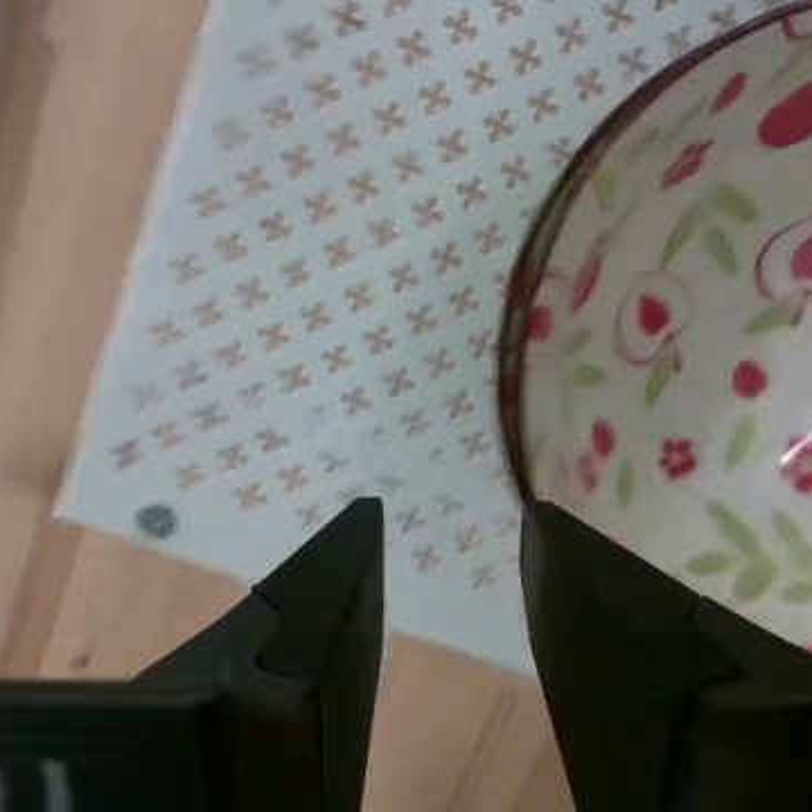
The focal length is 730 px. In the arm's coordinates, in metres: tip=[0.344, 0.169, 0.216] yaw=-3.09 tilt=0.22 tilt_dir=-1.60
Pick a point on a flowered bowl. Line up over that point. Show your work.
Flowered bowl: pixel (806, 375)
Where the gripper would land: (435, 449)
Gap right in the picture ≈ 0.071 m
Gap up in the picture ≈ 0.021 m
Picture right, in the arm's axes = (cos(yaw), sin(yaw)) = (cos(-3.09), sin(-3.09)) = (-0.999, -0.052)
Picture up, in the arm's axes = (-sin(yaw), cos(yaw)) = (0.052, -0.999)
Move = gap right · picture right + gap up · picture up = 0.071 · (-0.999, -0.052) + 0.021 · (0.052, -0.999) = (-0.070, -0.025) m
New position = tip + move = (0.344, 0.169) + (-0.070, -0.025) = (0.274, 0.144) m
Distance to move = √((-0.070)² + (-0.025)²) = 0.074 m
Lined up before moving (within 0.02 m)? 0.074 ≥ 0.02, so no
